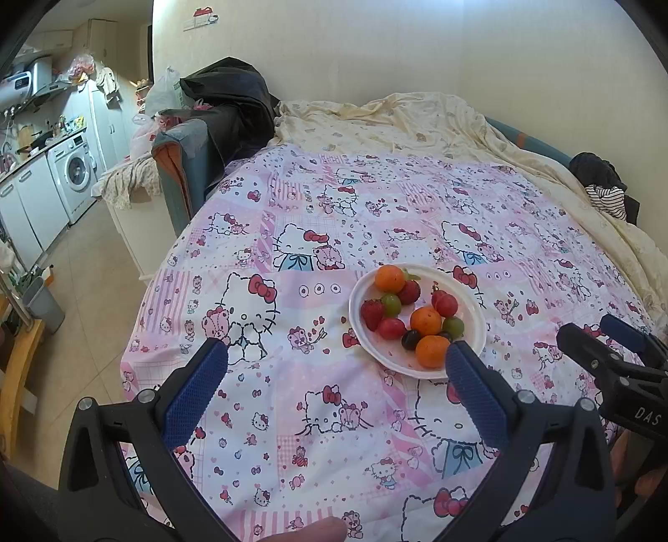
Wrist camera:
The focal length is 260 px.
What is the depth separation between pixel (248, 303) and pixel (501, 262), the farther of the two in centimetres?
10.3
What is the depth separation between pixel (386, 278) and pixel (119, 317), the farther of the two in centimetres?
46.3
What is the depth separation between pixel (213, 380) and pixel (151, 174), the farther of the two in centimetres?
47.2
